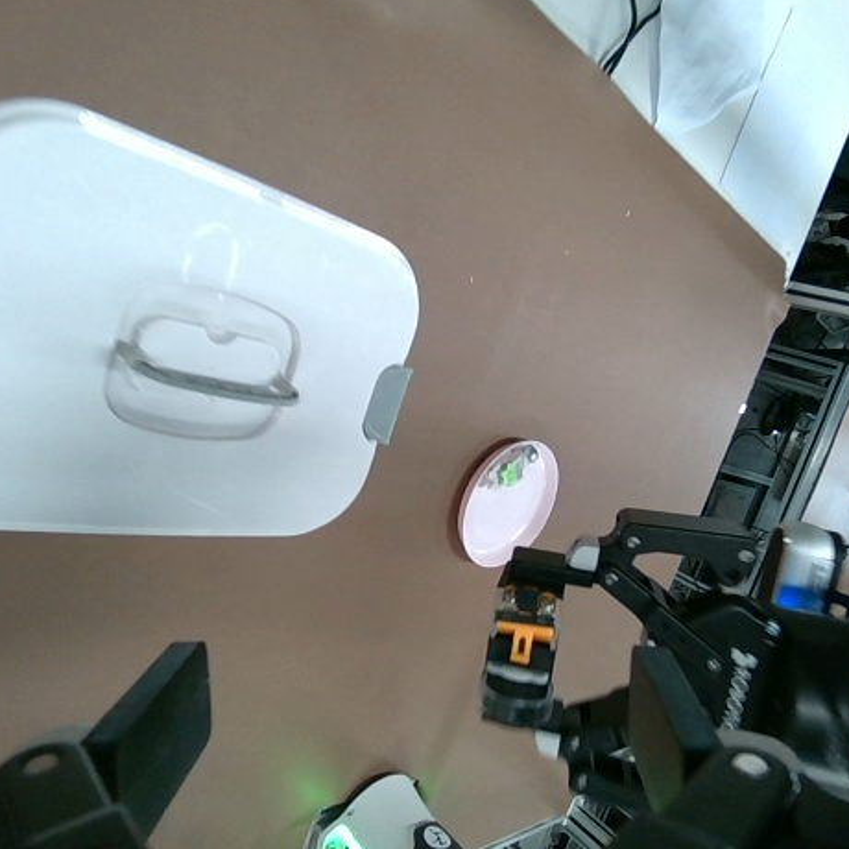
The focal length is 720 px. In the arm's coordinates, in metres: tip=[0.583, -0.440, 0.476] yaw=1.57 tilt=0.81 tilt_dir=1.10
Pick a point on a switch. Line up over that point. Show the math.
Switch: pixel (523, 656)
Going straight down, the gripper lands at: (30, 355)
Gap right in the image ≈ 0.107 m
Gap up in the image ≈ -0.103 m
Image right, in the arm's axes = (cos(yaw), sin(yaw)) = (cos(1.57), sin(1.57)) = (0.001, 1.000)
Image up, in the arm's axes = (-sin(yaw), cos(yaw)) = (-1.000, 0.001)
Move = gap right × image right + gap up × image up = 0.107 × (0.001, 1.000) + (-0.103) × (-1.000, 0.001) = (0.103, 0.107) m
Target = tip + move = (0.583, -0.440) + (0.103, 0.107) = (0.686, -0.333) m
Distance to move = √(0.103² + 0.107²) = 0.149 m
Lined up already (within 0.02 m)? 0.149 ≥ 0.02, so no
